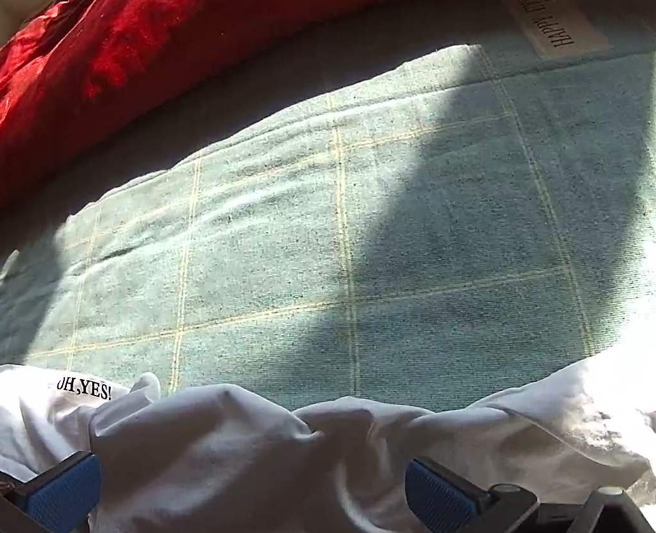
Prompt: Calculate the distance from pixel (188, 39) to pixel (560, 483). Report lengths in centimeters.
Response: My estimate is 55.4cm.

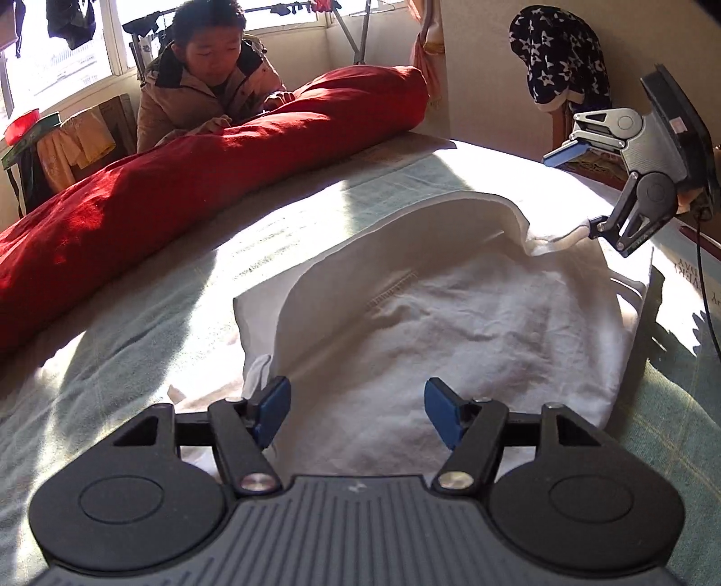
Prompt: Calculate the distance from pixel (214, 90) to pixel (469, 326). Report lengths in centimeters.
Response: My estimate is 88.6cm.

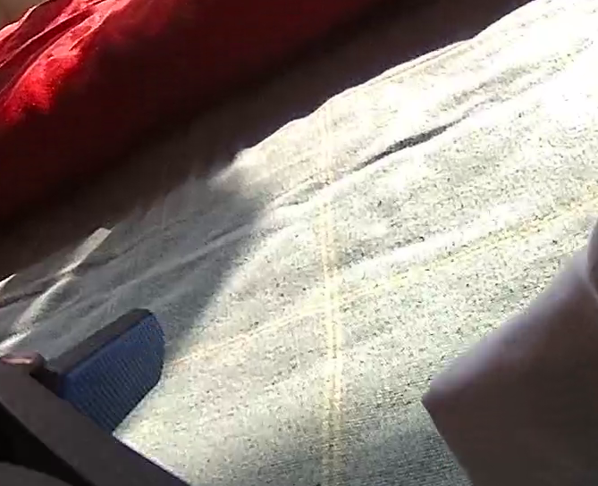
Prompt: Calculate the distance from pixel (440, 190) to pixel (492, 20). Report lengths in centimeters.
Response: My estimate is 17.9cm.

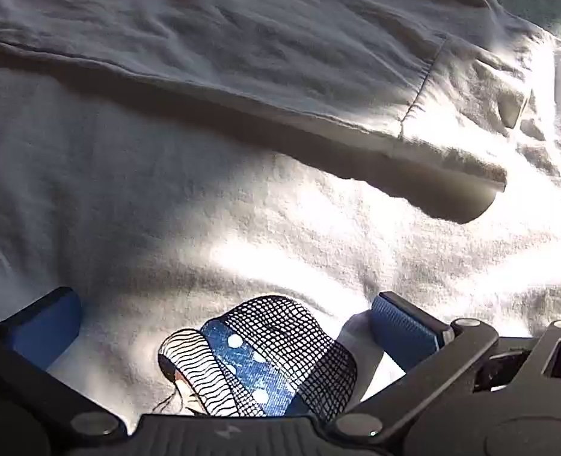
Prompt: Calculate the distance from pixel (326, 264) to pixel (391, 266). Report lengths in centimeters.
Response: My estimate is 2.3cm.

